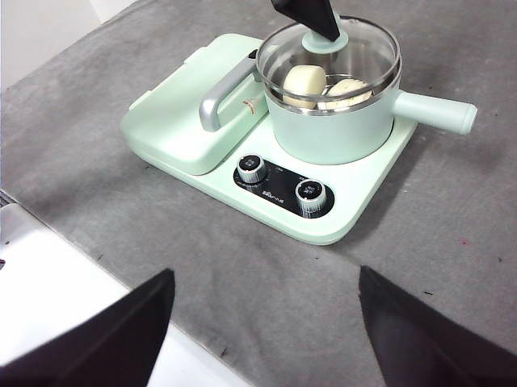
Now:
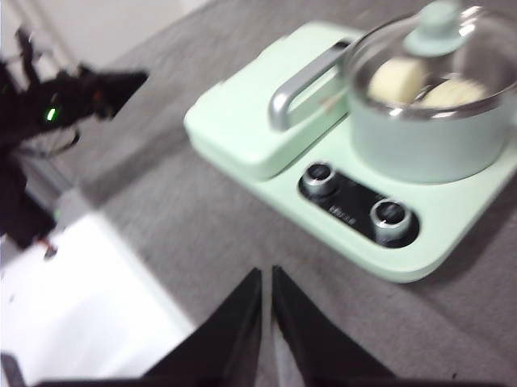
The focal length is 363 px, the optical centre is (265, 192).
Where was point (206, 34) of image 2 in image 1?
[127, 41]
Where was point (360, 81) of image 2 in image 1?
[275, 84]
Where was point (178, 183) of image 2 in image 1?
[120, 186]
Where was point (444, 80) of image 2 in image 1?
[339, 80]
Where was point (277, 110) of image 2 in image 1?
[207, 112]
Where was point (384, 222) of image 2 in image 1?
[306, 198]
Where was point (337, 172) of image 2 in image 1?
[265, 161]
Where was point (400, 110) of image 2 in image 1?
[309, 107]
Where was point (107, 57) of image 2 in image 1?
[18, 66]
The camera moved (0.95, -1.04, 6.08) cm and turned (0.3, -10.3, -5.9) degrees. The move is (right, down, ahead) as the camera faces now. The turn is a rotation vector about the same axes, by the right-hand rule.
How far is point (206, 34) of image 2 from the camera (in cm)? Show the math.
In image 1: (127, 41)
Lens distortion: small
Corrected for the turn = (127, 41) rotated by (-0.3, 10.3, 5.9) degrees = (213, 41)
Shift in x = 213 − 206 = 7 px, too small to triangulate
Depth ≈ 81.8 cm
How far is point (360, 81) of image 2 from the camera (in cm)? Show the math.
In image 1: (275, 84)
Lens distortion: small
Corrected for the turn = (275, 84) rotated by (-0.3, 10.3, 5.9) degrees = (353, 89)
Shift in y = 89 − 81 = 8 px, too small to triangulate
Depth ≈ 37.5 cm
